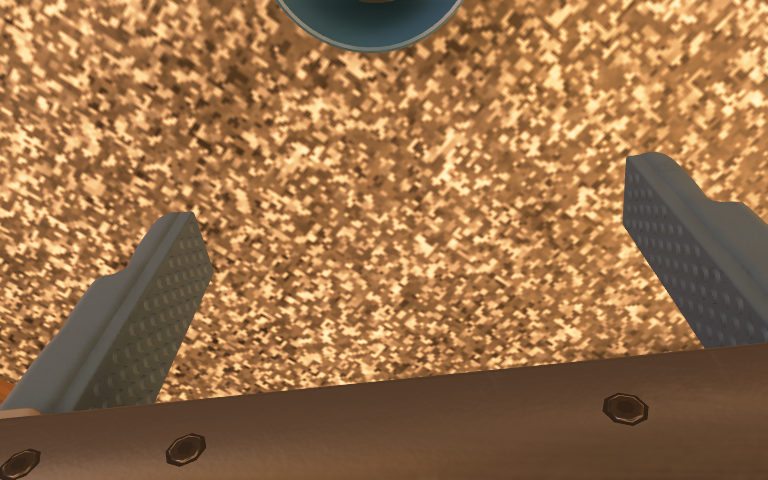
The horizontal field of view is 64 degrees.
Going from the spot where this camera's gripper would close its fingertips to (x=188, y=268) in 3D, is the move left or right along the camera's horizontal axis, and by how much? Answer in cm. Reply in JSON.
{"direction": "left", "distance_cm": 5.5}

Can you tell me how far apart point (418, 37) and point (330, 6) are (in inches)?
2.05

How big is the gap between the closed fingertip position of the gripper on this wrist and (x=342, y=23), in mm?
109

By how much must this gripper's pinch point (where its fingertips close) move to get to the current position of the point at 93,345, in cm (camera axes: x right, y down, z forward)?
(-6.1, 2.6, -4.8)

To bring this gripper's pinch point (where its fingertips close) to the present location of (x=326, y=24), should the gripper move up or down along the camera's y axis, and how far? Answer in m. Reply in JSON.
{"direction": "up", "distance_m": 0.073}

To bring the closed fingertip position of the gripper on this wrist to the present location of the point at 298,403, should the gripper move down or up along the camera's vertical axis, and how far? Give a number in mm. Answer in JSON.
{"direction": "down", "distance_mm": 26}

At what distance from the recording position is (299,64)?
29.6 centimetres

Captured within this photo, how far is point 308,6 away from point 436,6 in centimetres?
4.7

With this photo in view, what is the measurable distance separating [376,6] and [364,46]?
0.193 ft

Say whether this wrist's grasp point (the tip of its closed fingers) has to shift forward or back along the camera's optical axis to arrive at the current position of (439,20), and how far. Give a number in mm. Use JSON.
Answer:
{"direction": "forward", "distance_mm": 49}

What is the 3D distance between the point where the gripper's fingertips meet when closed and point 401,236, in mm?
180

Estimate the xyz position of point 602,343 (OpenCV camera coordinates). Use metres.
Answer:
(0.134, 0.063, 0.380)

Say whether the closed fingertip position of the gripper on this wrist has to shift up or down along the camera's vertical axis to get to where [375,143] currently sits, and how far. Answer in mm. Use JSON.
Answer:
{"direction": "up", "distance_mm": 43}

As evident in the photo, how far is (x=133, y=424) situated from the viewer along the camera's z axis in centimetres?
7.8

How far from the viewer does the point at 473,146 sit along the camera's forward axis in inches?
12.44

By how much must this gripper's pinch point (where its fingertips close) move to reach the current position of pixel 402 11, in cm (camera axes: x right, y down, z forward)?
(0.1, -8.7, 8.8)

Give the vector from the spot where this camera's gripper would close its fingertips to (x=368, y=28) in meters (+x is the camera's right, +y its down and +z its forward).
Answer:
(-0.012, -0.075, 0.075)

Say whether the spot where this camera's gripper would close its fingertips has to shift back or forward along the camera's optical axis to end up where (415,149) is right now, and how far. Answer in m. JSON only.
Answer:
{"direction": "forward", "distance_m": 0.153}

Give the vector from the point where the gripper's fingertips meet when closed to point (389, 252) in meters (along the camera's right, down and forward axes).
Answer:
(-0.003, 0.013, 0.185)

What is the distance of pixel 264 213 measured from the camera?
1.106ft
